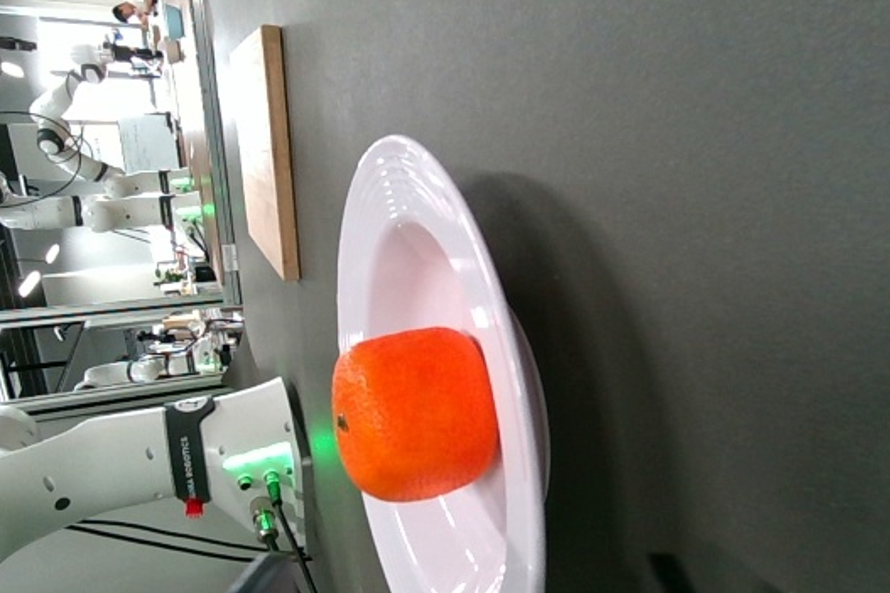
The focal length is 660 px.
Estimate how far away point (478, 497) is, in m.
0.266
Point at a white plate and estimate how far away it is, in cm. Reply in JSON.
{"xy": [461, 554], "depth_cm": 27.2}
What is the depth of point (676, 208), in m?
0.149
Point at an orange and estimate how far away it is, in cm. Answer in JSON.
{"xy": [412, 397], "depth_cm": 22.8}
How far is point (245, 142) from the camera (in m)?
0.792
